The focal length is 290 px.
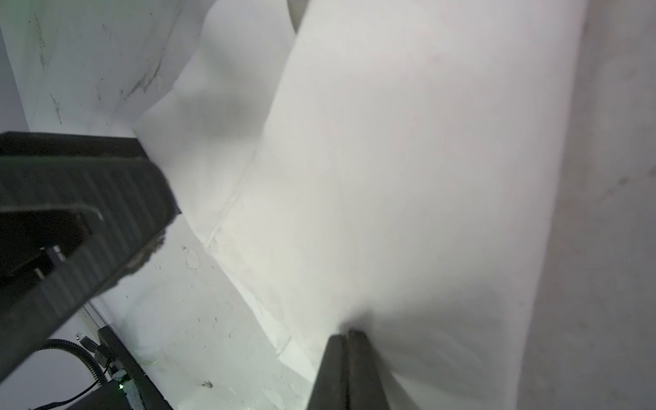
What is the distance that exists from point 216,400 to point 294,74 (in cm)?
22.1

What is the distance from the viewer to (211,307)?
0.18 m

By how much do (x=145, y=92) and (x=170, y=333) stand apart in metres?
0.17

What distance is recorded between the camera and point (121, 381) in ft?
1.08

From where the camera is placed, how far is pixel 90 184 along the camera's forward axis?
2.65 inches

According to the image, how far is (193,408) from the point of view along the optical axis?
0.26 m

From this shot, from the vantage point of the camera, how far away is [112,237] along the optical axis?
7.0cm

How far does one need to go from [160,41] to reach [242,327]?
0.14 m

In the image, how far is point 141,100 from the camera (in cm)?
17.1

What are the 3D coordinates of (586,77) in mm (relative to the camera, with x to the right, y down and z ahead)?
(47, -22, 49)

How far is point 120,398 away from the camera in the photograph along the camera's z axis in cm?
32.0

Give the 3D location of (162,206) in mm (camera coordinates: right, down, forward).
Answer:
(-39, 0, 73)

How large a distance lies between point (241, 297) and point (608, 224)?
5.81 inches

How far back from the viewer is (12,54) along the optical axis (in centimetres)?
36.4

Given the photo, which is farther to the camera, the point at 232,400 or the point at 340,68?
the point at 232,400

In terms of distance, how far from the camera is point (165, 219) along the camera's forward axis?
7.3 centimetres

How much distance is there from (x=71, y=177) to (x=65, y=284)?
0.85 inches

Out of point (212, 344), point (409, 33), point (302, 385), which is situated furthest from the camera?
point (212, 344)

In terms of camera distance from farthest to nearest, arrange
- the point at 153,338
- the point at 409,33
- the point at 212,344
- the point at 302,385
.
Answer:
the point at 153,338 > the point at 212,344 > the point at 302,385 > the point at 409,33

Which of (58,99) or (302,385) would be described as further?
(58,99)

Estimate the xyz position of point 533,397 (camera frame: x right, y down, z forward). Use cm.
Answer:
(5.3, 4.6, 7.6)

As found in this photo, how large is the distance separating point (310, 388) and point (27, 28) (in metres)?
0.40

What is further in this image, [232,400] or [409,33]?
[232,400]
